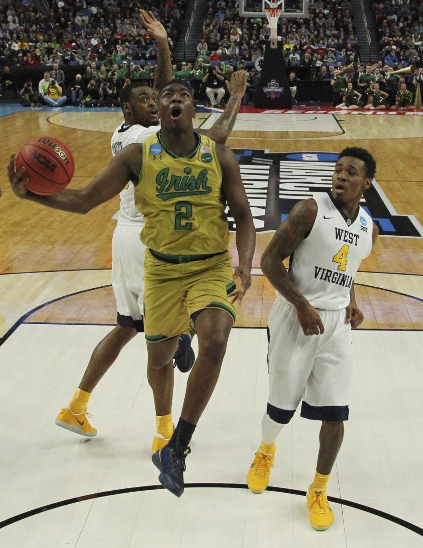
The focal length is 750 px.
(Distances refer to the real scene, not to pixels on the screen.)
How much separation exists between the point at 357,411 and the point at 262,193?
23.2 ft

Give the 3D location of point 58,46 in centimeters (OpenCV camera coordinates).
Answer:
(-554, -822, 2690)

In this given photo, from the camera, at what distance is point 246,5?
26.3 m

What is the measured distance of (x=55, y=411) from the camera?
490 cm

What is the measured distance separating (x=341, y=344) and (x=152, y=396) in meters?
1.89

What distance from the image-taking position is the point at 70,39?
91.9 ft

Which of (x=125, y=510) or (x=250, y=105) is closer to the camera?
(x=125, y=510)

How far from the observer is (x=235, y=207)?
3831 mm

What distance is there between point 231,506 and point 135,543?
56 cm

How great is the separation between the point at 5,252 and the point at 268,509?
223 inches

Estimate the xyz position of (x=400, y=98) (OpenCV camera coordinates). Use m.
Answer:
(6.09, -5.66, 24.03)

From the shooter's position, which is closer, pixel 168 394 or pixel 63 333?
pixel 168 394

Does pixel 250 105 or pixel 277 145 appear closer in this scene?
pixel 277 145

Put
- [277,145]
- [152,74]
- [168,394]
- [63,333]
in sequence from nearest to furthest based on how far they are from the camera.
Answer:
1. [168,394]
2. [63,333]
3. [277,145]
4. [152,74]

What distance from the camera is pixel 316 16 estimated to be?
29.4 m

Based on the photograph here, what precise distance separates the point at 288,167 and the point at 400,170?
2007 millimetres

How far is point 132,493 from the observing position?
3.93 meters

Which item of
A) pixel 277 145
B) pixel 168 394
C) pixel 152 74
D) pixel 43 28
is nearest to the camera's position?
pixel 168 394

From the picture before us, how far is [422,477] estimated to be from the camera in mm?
4111

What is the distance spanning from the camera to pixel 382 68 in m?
24.9

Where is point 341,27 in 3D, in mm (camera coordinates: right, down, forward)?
(5060, -9578, 28888)

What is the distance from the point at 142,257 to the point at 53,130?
573 inches

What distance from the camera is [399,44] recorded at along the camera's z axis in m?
27.3
